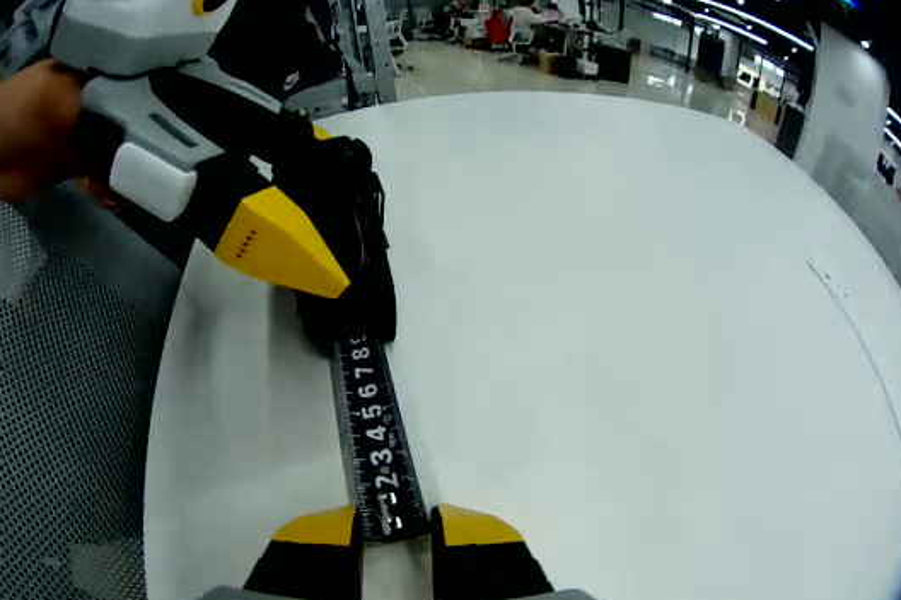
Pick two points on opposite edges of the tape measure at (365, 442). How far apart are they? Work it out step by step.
Real size ≈ 2.4 cm
Edges: (343, 448), (404, 432)
Size in the image = √((404 − 343)² + (448 − 432)²) = 63 px
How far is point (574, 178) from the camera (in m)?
0.261
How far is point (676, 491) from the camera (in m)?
0.111
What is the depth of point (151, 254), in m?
0.227
